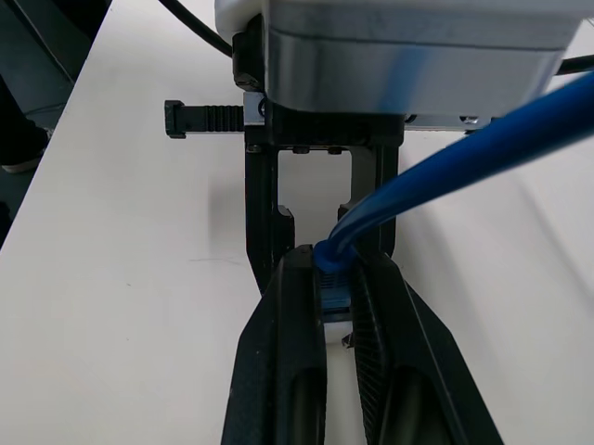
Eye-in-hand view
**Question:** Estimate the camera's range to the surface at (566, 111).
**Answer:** 39 millimeters

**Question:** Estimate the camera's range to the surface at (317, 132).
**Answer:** 106 millimeters

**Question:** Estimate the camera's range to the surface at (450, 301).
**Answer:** 148 millimeters

